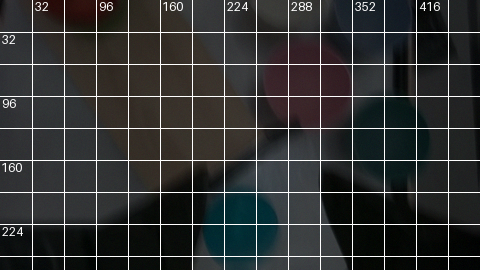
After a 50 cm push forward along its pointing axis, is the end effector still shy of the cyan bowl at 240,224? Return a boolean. false
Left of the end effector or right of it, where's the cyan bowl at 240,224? left
